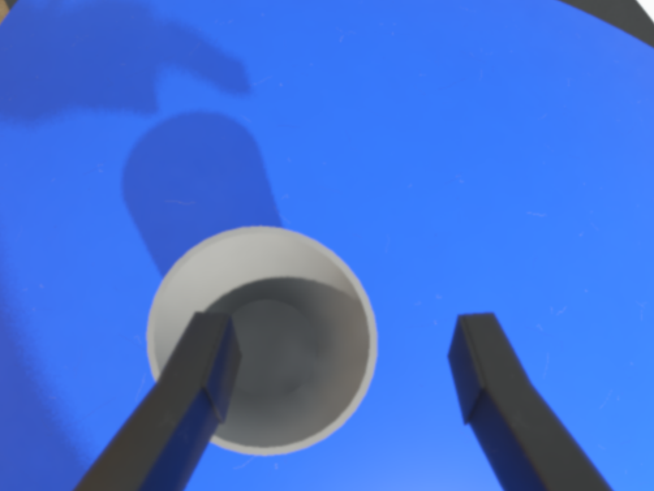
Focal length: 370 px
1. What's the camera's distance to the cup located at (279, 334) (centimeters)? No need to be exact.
Around 21cm
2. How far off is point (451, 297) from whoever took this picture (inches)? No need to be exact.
Around 9in
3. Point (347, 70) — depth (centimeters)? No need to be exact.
Around 28cm
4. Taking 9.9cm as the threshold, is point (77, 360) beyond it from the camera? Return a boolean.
True
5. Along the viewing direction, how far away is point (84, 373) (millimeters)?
Around 184mm
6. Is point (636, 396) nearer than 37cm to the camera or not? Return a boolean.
True
